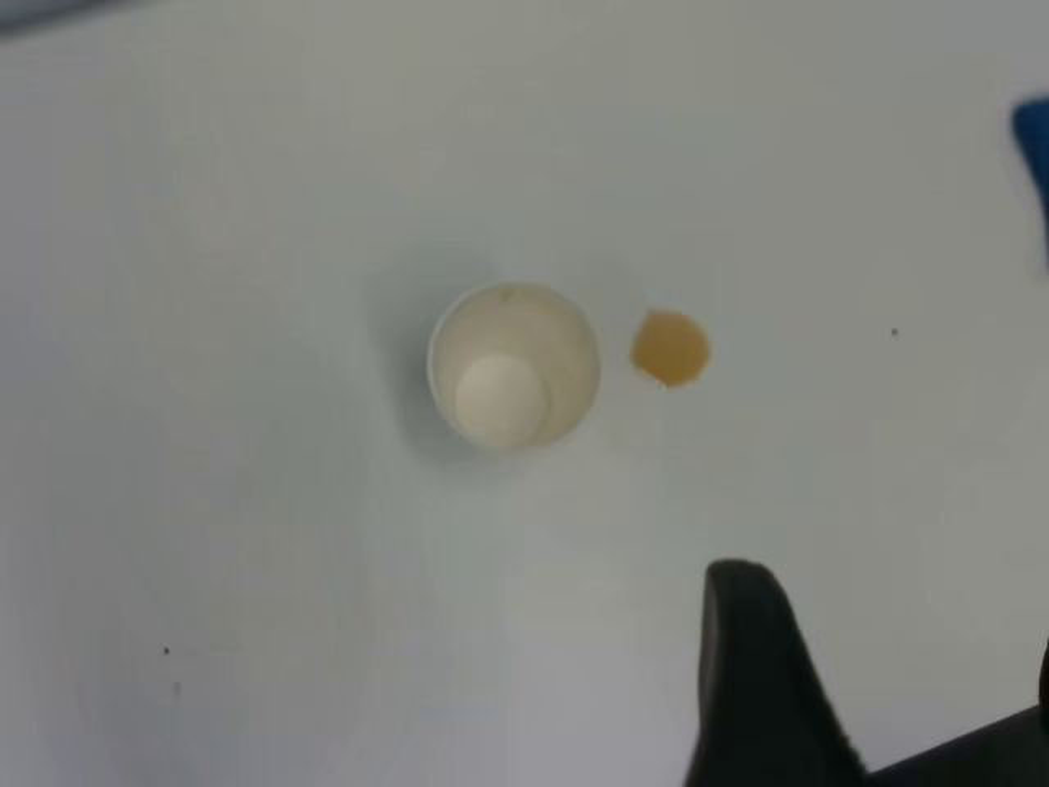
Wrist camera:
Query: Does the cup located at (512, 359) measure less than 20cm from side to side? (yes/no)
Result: Yes
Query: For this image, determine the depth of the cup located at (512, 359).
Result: 61.4cm
